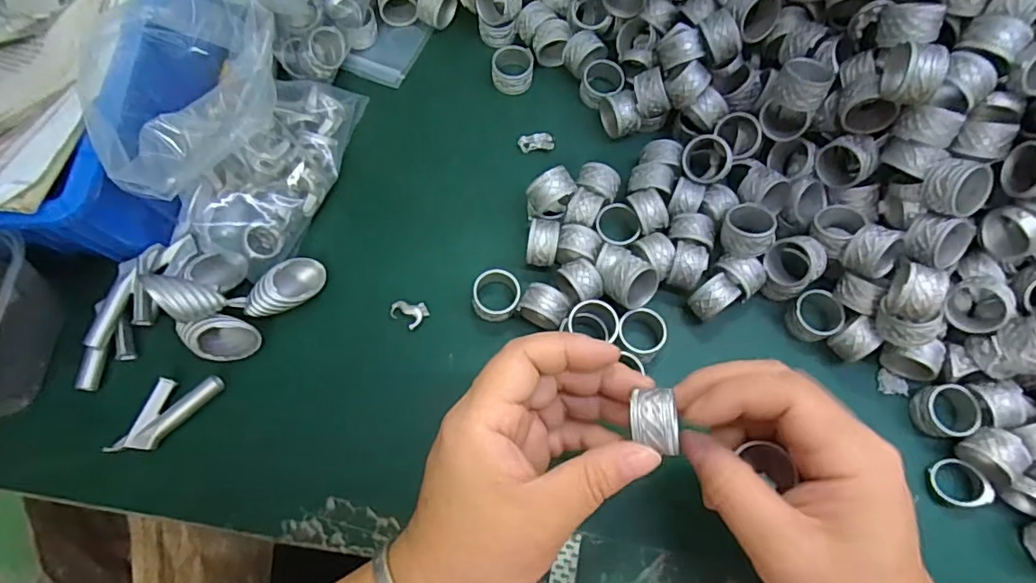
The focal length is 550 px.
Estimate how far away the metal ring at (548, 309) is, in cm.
31.6
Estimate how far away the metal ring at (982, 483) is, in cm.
29.1
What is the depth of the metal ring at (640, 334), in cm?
31.7
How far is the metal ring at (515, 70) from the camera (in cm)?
37.3
